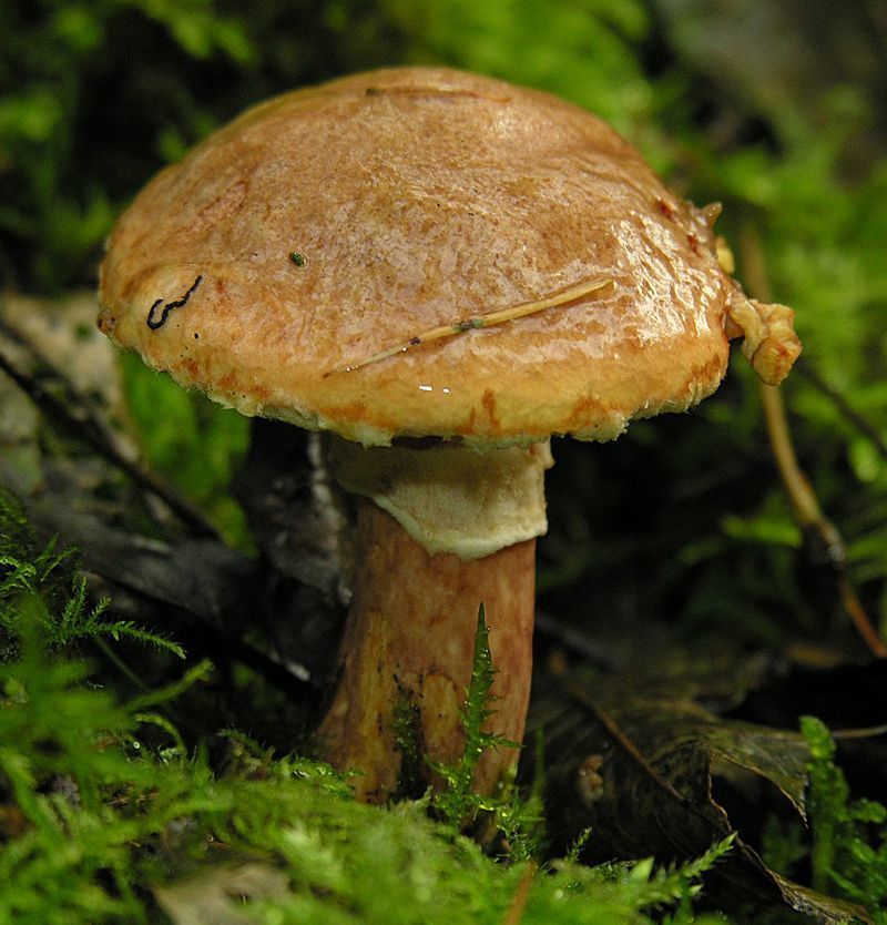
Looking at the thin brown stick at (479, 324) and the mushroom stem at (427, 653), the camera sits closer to the thin brown stick.
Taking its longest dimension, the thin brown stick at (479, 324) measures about 1.2 inches.
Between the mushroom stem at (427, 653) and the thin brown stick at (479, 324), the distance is 1.9 inches.
